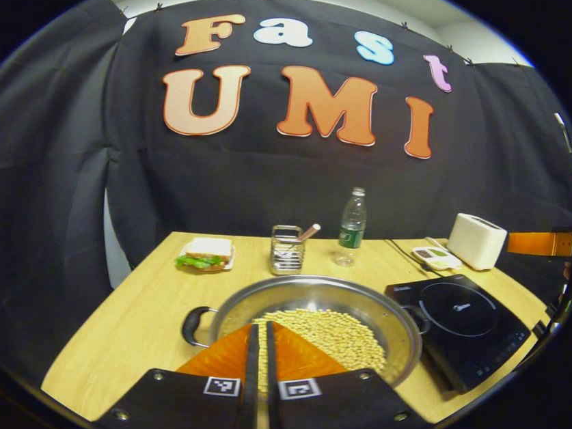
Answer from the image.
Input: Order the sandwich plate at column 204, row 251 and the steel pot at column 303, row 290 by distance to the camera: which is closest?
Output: the steel pot
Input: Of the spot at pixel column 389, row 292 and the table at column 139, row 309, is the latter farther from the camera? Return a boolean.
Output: false
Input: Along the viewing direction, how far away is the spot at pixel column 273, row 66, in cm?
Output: approx. 61.1 centimetres
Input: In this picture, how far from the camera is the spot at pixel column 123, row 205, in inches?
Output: approx. 25.9 inches
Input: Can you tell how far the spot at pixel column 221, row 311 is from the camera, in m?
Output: approx. 0.249 metres
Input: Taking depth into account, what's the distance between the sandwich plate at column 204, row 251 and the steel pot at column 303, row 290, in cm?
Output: approx. 25.5 centimetres
